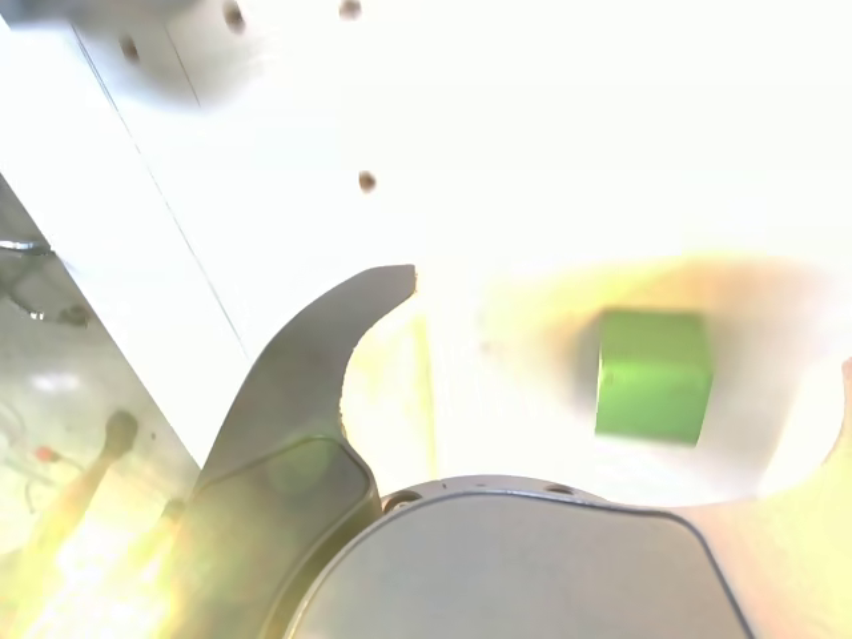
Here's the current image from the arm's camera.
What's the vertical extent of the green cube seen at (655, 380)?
1.8 in.
